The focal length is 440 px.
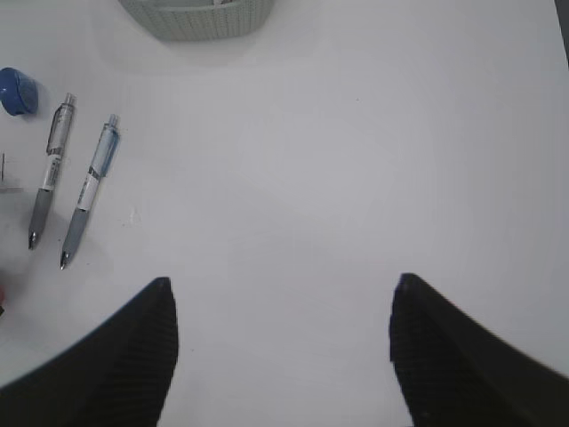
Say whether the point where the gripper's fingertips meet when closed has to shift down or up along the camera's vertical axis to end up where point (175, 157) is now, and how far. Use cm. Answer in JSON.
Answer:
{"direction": "up", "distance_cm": 6.3}

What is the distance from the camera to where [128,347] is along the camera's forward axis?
0.086m

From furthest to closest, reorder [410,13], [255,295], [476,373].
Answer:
[410,13] > [255,295] > [476,373]

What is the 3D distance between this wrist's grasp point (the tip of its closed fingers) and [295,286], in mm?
296

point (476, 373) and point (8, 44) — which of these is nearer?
point (476, 373)

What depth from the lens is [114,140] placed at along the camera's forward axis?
16.53 inches

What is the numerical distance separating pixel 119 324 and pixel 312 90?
37.8 centimetres

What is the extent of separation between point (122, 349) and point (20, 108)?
39.8 cm

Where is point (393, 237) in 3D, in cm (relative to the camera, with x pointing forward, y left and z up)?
(42.1, -10.3, -4.0)

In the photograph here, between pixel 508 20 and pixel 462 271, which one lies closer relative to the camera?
pixel 462 271

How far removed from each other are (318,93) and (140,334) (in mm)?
378

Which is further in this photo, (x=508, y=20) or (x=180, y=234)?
(x=508, y=20)

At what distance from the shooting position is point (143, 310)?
3.83 inches

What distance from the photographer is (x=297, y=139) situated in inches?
17.02

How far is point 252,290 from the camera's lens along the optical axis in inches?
16.08

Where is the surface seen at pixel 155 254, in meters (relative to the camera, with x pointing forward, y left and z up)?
(0.410, 0.123, -0.055)

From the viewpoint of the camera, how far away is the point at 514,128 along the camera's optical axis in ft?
1.453

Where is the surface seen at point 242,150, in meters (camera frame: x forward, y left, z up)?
(0.428, 0.044, 0.045)

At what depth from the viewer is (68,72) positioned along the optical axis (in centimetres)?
43.3

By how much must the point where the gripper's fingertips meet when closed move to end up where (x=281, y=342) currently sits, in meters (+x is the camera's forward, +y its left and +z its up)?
(0.282, 0.004, -0.109)

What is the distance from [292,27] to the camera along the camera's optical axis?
17.71 inches

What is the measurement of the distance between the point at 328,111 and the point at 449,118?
0.122 metres

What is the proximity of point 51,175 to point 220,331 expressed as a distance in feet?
0.699

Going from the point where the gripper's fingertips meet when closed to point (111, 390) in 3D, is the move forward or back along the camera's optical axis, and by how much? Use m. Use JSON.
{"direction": "back", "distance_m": 0.043}

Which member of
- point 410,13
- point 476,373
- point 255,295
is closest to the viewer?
point 476,373

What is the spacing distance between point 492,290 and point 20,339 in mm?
436

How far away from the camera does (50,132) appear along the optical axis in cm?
42.0
